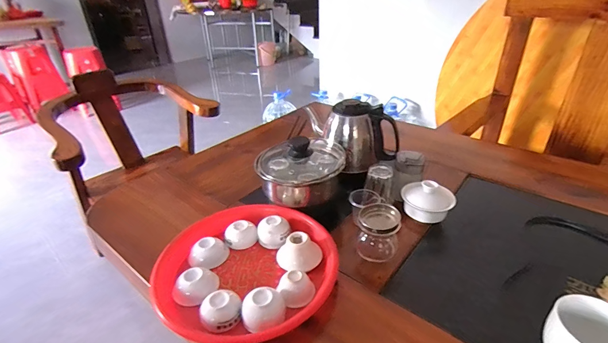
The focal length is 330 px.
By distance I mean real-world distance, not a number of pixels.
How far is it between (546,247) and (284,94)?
5.903ft

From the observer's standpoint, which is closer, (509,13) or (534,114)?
(509,13)

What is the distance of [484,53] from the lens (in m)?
1.511

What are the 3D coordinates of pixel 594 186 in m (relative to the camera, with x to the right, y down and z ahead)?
(0.579, 0.029, 0.663)

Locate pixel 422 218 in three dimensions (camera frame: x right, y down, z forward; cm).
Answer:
(19.6, 7.8, 55.3)

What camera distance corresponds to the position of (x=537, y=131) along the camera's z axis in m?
1.485

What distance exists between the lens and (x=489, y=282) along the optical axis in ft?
1.535

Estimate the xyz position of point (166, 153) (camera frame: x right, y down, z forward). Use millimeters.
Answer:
(-672, -88, 1624)

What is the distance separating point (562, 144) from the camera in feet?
4.091

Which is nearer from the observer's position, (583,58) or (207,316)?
(207,316)

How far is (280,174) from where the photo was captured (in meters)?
0.600

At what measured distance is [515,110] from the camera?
149.7cm

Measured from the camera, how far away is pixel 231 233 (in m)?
0.542

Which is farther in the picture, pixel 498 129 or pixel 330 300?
pixel 498 129

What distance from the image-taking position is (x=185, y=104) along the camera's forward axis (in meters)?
1.581

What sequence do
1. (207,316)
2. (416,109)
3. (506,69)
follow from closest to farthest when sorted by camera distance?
1. (207,316)
2. (506,69)
3. (416,109)

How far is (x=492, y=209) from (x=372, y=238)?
0.860 feet

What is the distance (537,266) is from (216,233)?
0.494 m

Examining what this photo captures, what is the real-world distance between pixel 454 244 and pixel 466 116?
3.373 feet

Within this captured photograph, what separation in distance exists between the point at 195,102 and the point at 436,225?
1340 millimetres

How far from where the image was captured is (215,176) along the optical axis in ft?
2.465

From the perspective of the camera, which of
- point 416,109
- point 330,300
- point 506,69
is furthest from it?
point 416,109

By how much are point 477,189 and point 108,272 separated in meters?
1.513
